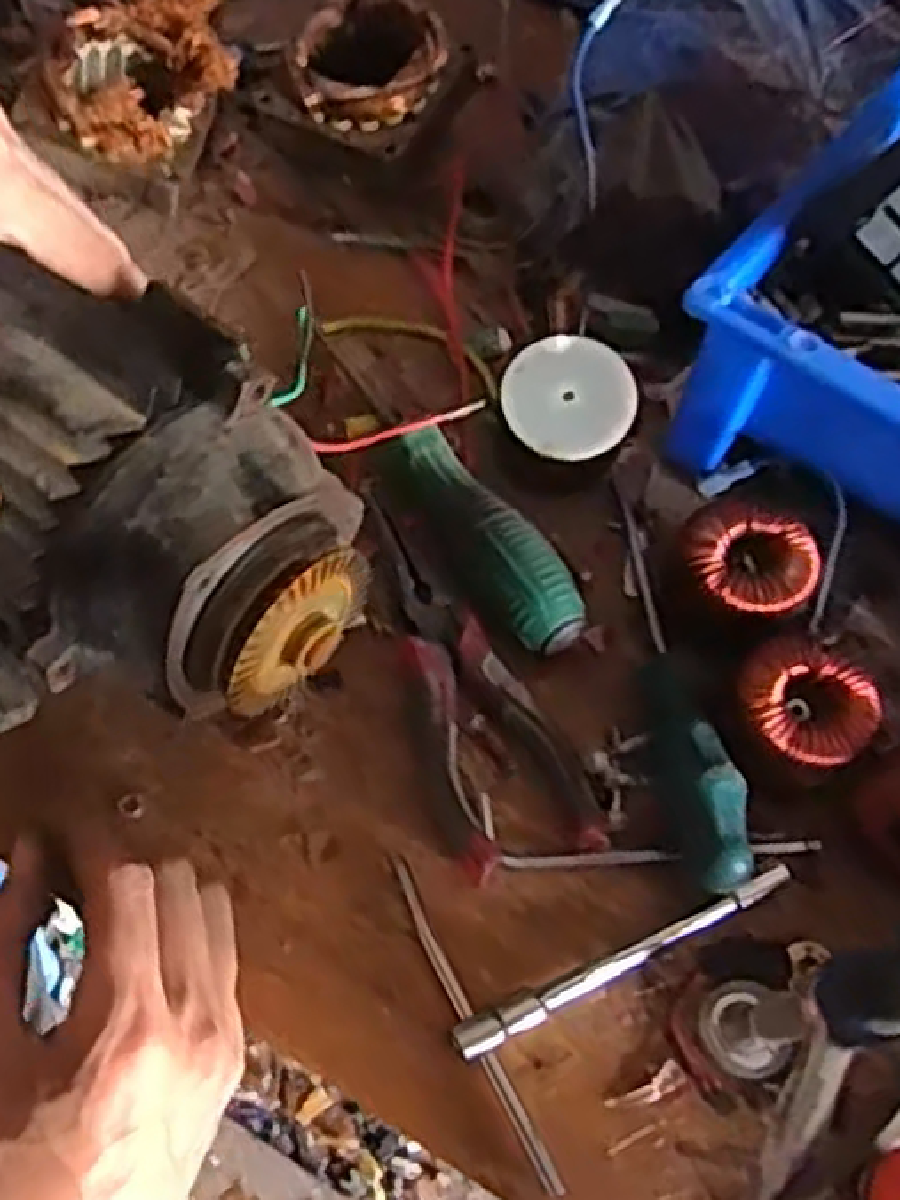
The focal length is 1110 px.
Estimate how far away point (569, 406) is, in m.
0.43
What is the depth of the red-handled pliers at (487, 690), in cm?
40.8
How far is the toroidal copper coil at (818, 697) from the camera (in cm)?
38.2
